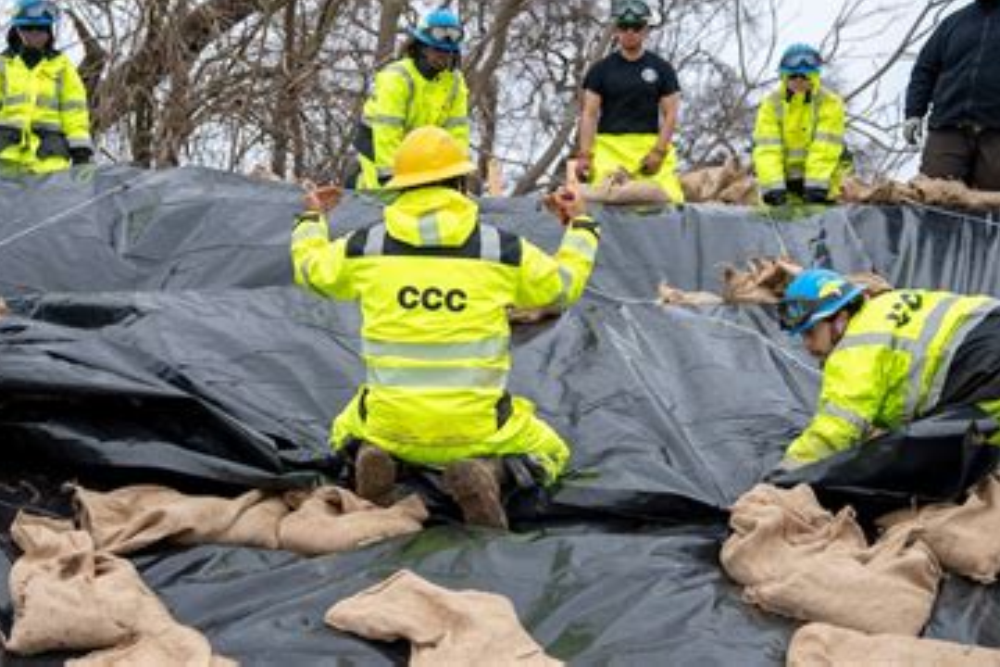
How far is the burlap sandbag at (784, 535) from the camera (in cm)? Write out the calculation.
Endpoints: (719, 554), (853, 513)
Real span: about 38.2 cm
Span in pixels = sqrt((853 - 719)^2 + (554 - 513)^2) = 140 px
Focal length: about 1220 px
Distance = focal length * real span / span in pixels = 1220 * 38.2 / 140 = 332.9 cm
